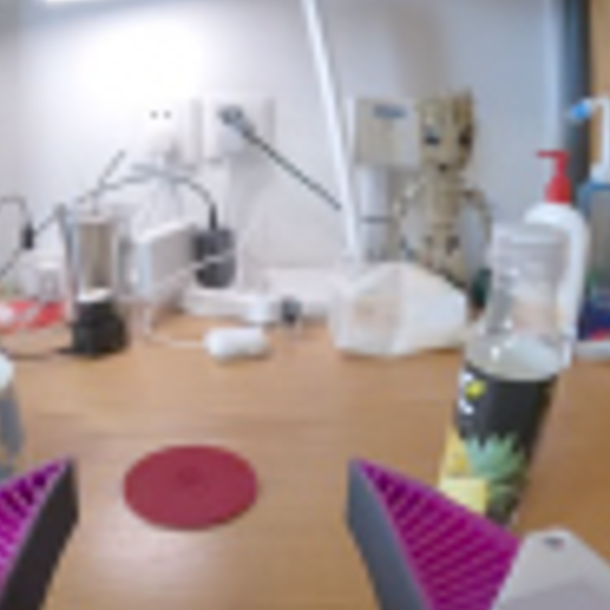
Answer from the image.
distance camera the dark bottle @ 495,423
Spell it out. Twenty-seven centimetres.
distance camera the spray bottle @ 560,239
Spell it out. Twenty-five centimetres.
distance camera the round dark-red coaster @ 193,488
Spell it out. Thirty-six centimetres.
